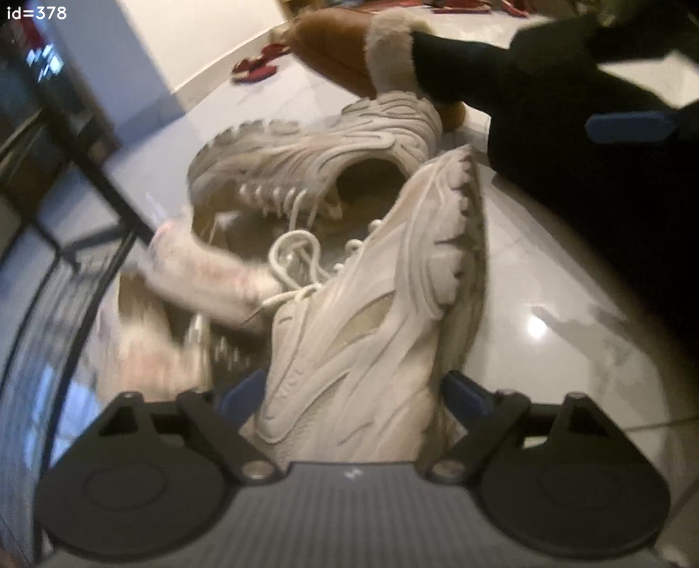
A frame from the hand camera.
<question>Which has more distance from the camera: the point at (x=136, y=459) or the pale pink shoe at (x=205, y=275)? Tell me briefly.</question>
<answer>The pale pink shoe at (x=205, y=275) is further away.</answer>
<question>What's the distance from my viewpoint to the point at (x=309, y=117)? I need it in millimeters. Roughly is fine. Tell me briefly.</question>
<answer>470 mm.</answer>
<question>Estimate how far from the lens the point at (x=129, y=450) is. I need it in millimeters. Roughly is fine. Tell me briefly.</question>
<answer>Roughly 55 mm.</answer>
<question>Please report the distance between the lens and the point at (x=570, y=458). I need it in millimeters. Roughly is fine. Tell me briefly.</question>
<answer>Close to 53 mm.</answer>
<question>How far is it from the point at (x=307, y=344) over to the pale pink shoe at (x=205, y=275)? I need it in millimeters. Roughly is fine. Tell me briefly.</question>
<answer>The distance is about 111 mm.</answer>
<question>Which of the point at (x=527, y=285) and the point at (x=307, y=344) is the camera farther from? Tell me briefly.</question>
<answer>The point at (x=527, y=285), it's more distant.</answer>
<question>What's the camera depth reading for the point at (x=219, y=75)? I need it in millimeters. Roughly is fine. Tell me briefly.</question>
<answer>Depth: 884 mm.</answer>
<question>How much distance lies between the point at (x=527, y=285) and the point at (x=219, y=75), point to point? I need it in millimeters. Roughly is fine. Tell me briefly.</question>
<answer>My estimate is 1191 mm.</answer>
